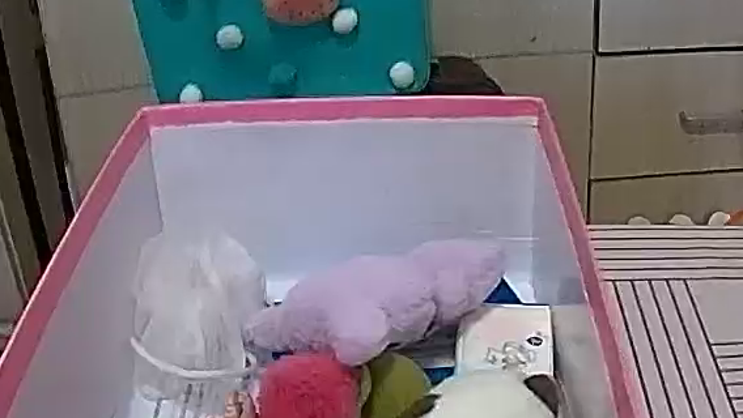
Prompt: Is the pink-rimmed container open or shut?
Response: The pink-rimmed container is open at the top.

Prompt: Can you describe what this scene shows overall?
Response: A container with pale inner walls and a pink rim holds a mix of soft, fuzzy items in purple, red and white, along with something wrapped in clear or whitish plastic. Behind it is a teal item decorated with white pom-poms. Drawers and a striped surface can be seen to the right.

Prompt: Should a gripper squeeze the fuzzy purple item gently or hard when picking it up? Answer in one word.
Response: Gently

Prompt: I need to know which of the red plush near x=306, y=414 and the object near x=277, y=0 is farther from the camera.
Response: the object near x=277, y=0

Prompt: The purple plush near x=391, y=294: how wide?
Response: approx. 4.1 centimetres

